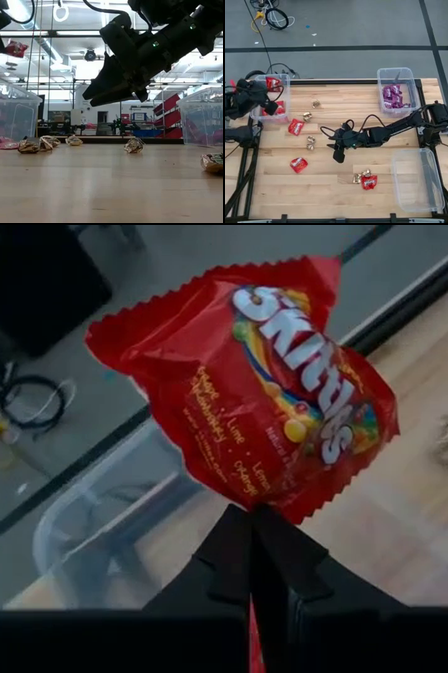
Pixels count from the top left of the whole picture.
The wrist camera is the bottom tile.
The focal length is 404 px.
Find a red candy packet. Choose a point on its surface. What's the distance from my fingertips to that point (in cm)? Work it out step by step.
Where the fingertips would meet: pixel (241, 522), depth ≈ 11.0 cm
Red candy packet: pixel (264, 387), depth ≈ 9.6 cm
Ahead = object depth − fingertip depth = 9.6 − 11.0 = -1.4 cm
Right of the fingertips ≈ 0.4 cm
Down from the fingertips ≈ -3.5 cm
Straight-line distance = √(ahead² + right² + down²) = √((-1.4)² + 0.4² + (-3.5)²) = 3.8 cm
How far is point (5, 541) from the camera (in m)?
1.71
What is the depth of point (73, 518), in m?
0.29
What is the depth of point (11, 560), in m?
1.64
